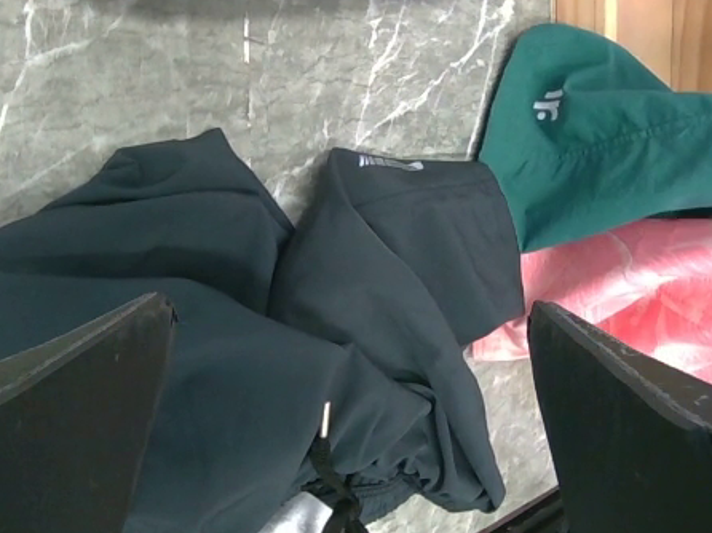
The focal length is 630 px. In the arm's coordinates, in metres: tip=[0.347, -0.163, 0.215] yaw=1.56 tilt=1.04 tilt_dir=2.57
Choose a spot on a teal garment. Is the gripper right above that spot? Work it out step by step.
Teal garment: pixel (594, 147)
Spot straight below the gripper: (110, 260)
Gap right in the picture ≈ 0.277 m
Gap up in the picture ≈ 0.063 m
Picture right, in the arm's axes = (cos(yaw), sin(yaw)) = (cos(1.56), sin(1.56)) = (0.011, 1.000)
Picture up, in the arm's axes = (-sin(yaw), cos(yaw)) = (-1.000, 0.011)
Move = gap right × picture right + gap up × picture up = 0.277 × (0.011, 1.000) + 0.063 × (-1.000, 0.011) = (-0.060, 0.278) m
Target = tip + move = (0.347, -0.163) + (-0.060, 0.278) = (0.287, 0.115) m
Distance to move = √((-0.060)² + 0.278²) = 0.284 m
Lined up (within 0.02 m)? 0.284 ≥ 0.02, so no
